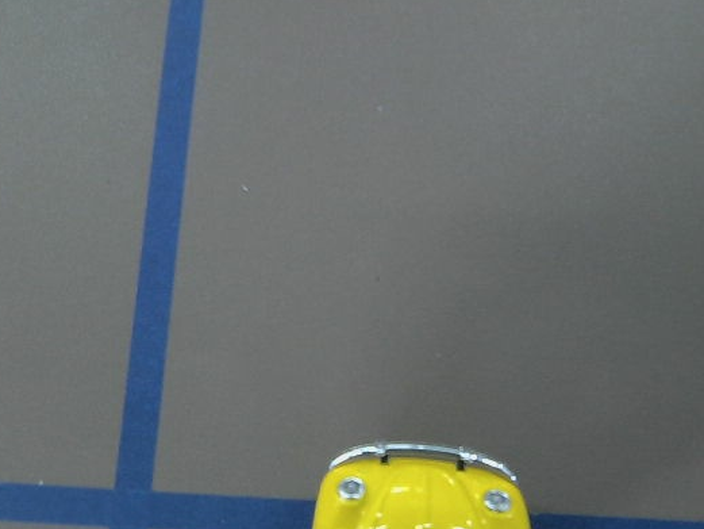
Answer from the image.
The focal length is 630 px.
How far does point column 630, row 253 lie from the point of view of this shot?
Approx. 189 mm
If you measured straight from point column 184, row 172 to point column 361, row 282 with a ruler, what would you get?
Approx. 62 mm
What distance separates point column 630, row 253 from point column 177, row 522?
Approx. 153 mm
